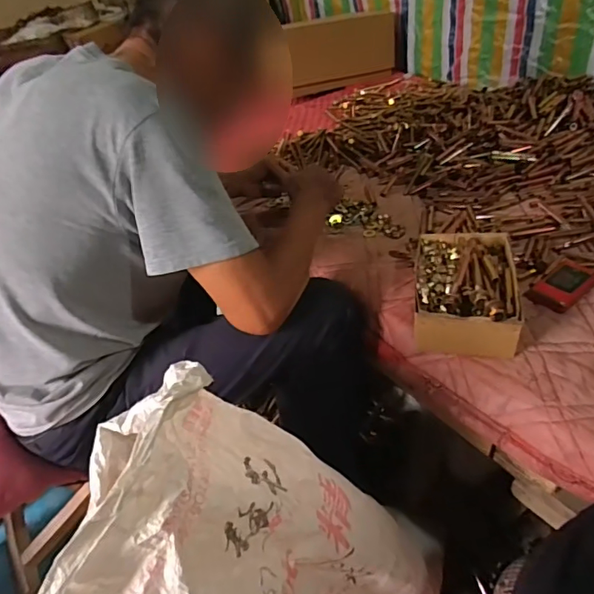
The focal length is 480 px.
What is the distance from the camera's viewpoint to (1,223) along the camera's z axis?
1.808 ft

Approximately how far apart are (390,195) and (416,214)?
0.094m

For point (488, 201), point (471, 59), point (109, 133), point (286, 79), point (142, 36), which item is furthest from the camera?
point (471, 59)

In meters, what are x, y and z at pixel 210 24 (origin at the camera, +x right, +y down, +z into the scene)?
(-0.118, -0.372, 0.655)

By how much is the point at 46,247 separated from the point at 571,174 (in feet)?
3.117

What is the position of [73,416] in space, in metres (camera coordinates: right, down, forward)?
(-0.313, 0.166, 0.670)

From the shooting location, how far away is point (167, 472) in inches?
15.65

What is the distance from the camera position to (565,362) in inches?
24.05

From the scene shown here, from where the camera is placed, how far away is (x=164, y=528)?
0.380m

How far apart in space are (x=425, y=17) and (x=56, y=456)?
1533mm

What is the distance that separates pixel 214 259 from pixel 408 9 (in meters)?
1.351

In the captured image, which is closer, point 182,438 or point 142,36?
point 182,438

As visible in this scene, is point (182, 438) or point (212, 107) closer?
point (182, 438)

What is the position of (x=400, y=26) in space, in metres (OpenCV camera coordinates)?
(0.338, -0.880, 1.560)

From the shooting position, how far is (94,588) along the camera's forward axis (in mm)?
389

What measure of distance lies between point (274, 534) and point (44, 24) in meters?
2.615

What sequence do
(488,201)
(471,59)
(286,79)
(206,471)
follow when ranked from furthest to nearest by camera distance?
(471,59)
(488,201)
(286,79)
(206,471)

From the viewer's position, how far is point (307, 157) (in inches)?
44.39

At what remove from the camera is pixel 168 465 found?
399 millimetres

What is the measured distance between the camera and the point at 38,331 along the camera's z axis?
60.2 centimetres

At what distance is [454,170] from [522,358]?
47.0 centimetres

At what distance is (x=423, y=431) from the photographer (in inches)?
42.57
